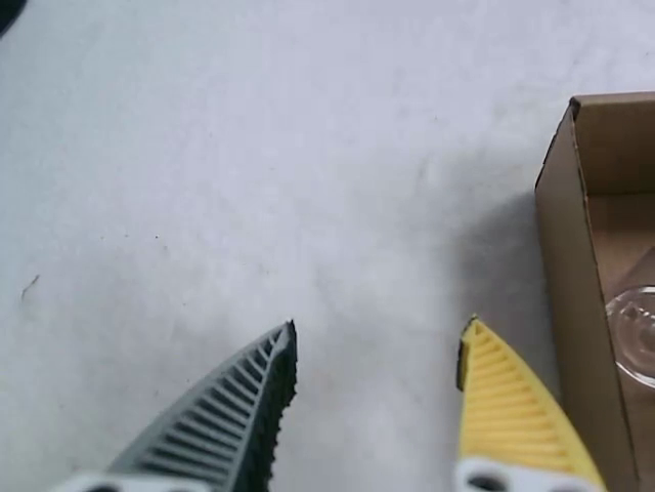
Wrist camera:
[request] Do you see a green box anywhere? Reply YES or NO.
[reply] NO.
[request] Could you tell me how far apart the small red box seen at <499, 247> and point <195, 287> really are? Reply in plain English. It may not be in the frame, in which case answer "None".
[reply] None
